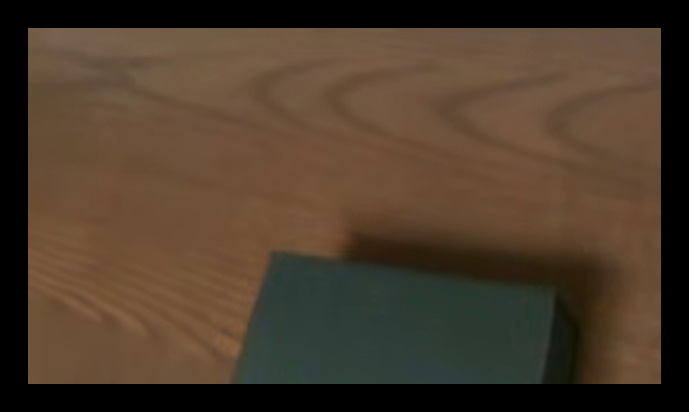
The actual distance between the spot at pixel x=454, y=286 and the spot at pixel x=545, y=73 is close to nine inches.
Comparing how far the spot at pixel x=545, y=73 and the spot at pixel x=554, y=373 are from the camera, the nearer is the spot at pixel x=554, y=373.
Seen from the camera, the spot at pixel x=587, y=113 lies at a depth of twenty-two inches.
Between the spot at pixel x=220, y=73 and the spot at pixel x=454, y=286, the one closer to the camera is the spot at pixel x=454, y=286.
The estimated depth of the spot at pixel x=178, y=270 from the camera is twenty-seven inches.
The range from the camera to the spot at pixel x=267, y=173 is twenty-seven inches.
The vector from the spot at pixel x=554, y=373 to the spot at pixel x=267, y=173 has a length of thirteen inches.
